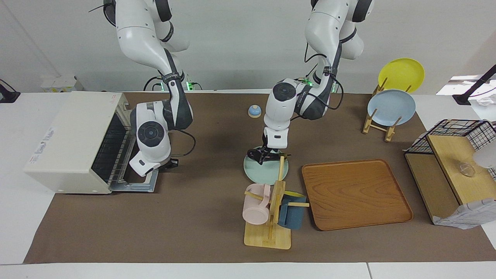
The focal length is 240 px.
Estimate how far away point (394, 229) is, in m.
0.857
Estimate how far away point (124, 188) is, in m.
0.889
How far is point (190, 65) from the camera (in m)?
1.833
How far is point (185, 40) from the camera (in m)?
1.099
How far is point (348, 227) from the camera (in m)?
0.848
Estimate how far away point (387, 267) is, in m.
0.785
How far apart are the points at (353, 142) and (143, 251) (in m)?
0.945
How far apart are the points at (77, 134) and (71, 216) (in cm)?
30.3
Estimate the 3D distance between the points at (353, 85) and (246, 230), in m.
1.715
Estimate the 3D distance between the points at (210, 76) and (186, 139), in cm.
100.2
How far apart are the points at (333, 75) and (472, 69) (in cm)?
219.0
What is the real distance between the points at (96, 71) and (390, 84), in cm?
198.7
